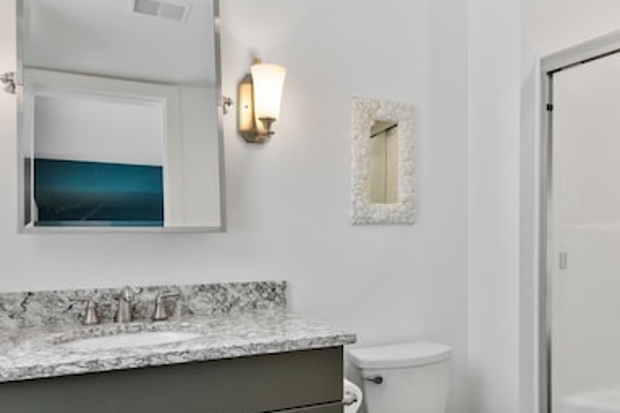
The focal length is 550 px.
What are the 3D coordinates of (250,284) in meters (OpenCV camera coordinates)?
(-0.21, 0.28, 1.98)

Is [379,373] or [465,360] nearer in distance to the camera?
[379,373]

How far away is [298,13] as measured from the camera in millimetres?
2123

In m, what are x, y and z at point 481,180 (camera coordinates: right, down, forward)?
(0.76, -0.11, 2.36)

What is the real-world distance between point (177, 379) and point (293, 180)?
940 mm

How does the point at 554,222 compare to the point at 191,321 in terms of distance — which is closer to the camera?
the point at 191,321

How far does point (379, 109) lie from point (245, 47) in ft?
1.93

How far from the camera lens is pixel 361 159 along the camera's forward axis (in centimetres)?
219

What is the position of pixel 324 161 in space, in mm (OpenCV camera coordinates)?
(60, -175, 2140)

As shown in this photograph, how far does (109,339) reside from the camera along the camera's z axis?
5.40 ft

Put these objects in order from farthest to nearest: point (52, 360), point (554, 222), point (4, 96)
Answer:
point (554, 222) → point (4, 96) → point (52, 360)

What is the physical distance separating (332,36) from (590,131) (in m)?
1.06

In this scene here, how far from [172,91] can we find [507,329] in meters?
1.59

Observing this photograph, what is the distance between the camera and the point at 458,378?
2.37m

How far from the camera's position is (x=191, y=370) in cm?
137

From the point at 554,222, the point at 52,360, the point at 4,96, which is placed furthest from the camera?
the point at 554,222

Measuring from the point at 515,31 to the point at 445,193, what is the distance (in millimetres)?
718

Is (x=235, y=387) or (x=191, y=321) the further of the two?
(x=191, y=321)

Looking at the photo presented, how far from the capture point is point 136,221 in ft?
5.91

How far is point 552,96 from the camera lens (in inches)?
85.7

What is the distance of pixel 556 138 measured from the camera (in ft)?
7.08

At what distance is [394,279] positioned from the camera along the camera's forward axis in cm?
225

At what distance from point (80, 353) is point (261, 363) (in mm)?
440
